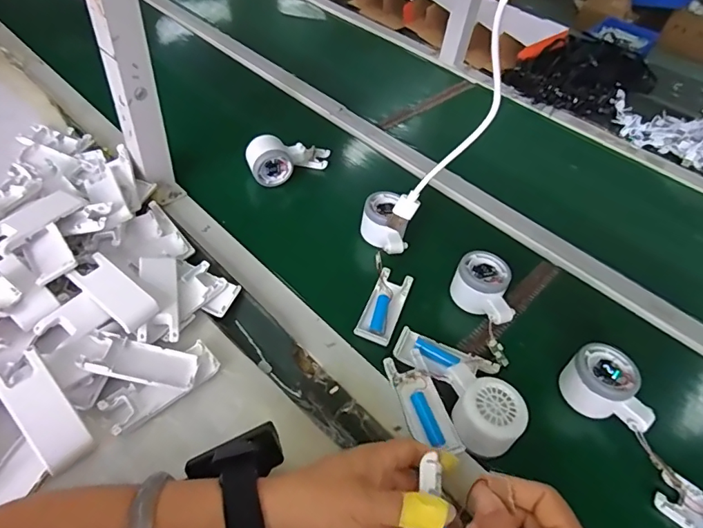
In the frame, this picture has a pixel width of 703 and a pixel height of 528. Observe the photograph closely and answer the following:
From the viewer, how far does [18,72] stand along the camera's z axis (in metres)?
0.739

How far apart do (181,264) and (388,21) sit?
90.5cm

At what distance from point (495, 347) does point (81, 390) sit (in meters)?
0.413

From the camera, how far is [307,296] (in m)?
0.839

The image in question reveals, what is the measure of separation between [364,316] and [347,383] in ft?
0.275

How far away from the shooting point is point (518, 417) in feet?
1.410

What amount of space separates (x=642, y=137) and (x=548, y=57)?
282 mm

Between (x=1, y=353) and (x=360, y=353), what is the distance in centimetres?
33.7

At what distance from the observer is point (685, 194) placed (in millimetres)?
796

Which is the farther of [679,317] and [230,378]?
[679,317]

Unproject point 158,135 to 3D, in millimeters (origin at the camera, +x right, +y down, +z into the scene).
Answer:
(-246, -163, 576)

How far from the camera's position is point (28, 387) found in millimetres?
389

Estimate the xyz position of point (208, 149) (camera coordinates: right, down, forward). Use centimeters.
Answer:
(-22.8, -18.2, 72.6)

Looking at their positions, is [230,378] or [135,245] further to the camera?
[135,245]

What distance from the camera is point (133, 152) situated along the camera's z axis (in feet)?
1.901

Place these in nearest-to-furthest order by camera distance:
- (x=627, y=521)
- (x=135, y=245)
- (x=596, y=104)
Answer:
(x=627, y=521) → (x=135, y=245) → (x=596, y=104)

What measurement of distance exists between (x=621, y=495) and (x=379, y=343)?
10.41 inches

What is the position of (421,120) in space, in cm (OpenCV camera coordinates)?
(14.8, -30.5, 98.0)

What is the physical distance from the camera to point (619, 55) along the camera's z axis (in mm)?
1041

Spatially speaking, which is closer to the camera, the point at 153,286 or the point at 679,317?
the point at 153,286

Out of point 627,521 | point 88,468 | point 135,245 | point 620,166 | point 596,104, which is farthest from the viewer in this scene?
point 596,104

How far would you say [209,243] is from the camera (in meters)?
0.589

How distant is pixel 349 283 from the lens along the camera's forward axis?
2.801ft
